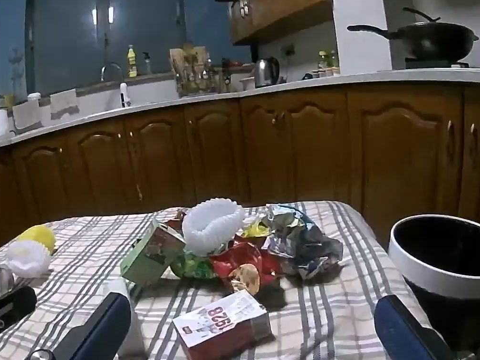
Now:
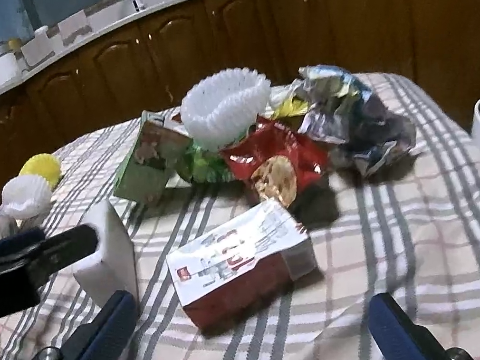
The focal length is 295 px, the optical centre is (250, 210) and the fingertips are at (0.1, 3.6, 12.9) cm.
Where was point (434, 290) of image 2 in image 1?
[346, 343]
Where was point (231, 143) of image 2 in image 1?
[213, 251]
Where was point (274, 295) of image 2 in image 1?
[244, 348]
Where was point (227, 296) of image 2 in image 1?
[215, 345]
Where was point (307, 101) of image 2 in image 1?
[269, 227]
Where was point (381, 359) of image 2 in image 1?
out of view
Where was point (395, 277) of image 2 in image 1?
[320, 336]
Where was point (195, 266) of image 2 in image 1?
[194, 326]
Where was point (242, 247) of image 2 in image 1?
[224, 317]
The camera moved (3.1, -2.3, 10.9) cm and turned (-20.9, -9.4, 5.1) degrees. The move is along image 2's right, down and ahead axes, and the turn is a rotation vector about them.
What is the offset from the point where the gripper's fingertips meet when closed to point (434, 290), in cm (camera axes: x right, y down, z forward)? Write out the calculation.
Match in image 1: (346, 343)
Lens distortion: too large to triangulate
Depth by eye ≈ 13.4 cm
Right of the camera ≈ 10.0 cm
Down from the camera ≈ 4.4 cm
From the fingertips = (right, down, depth) - fingertips = (10.0, 4.4, 13.4) - (0.1, 3.6, 12.9) = (9.9, 0.8, 0.5) cm
Is that point where the fingertips would close? no
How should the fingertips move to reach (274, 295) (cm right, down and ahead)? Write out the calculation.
Match in image 1: (244, 348)
Lens distortion: too large to triangulate
Depth by eye ≈ 17.2 cm
Right of the camera = (x - centre x) * depth / focal length = (274 - 250) * 17.2 / 295 = 1.4 cm
Down from the camera = (y - centre y) * depth / focal length = (295 - 210) * 17.2 / 295 = 5.0 cm
From the fingertips = (right, down, depth) - fingertips = (1.4, 5.0, 17.2) - (0.1, 3.6, 12.9) = (1.3, 1.4, 4.3) cm
Is that point where the fingertips would close? no
